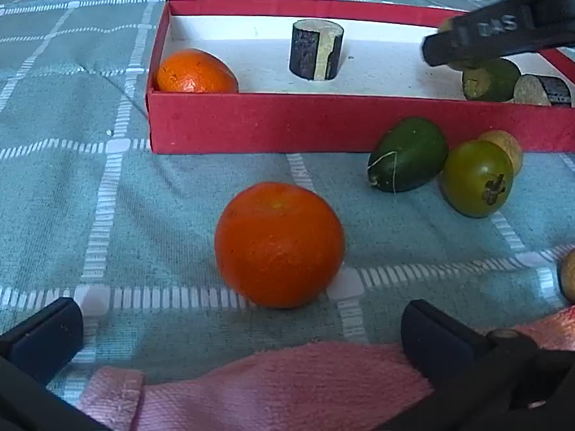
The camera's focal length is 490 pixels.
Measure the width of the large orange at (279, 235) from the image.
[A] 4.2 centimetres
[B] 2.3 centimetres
A
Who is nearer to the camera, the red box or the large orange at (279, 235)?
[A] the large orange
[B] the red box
A
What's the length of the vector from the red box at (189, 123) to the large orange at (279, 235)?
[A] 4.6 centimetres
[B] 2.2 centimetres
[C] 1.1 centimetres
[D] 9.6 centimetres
D
